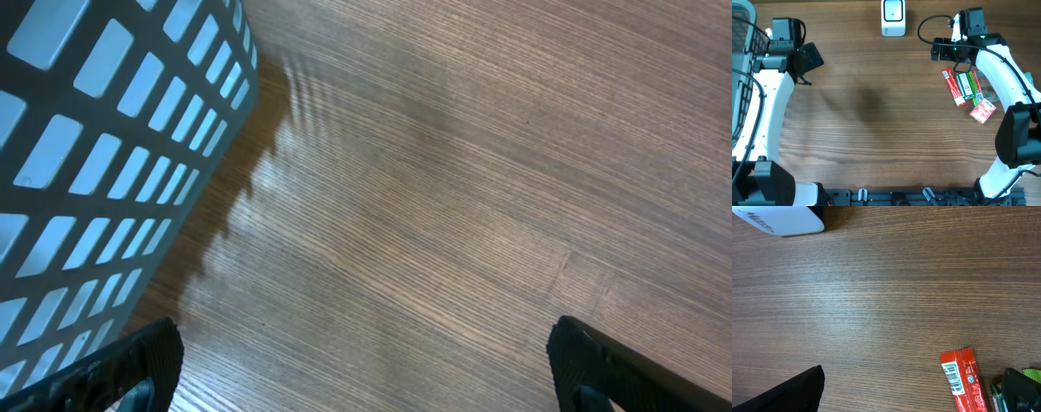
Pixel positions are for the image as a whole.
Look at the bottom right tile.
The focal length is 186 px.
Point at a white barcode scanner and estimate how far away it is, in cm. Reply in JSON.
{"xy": [783, 220], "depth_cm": 21.0}
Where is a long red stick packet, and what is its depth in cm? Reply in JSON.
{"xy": [963, 380], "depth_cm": 18.6}
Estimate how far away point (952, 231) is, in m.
0.199
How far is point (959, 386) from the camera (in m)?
0.186
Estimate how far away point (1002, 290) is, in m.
0.188
